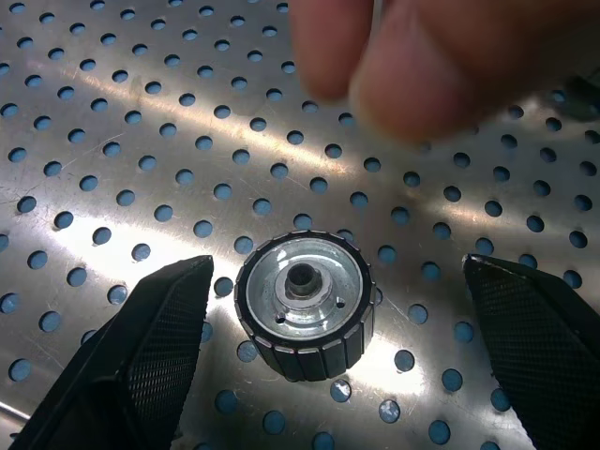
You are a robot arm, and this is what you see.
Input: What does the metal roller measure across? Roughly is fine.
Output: 35 mm
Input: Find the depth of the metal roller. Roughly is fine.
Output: 92 mm
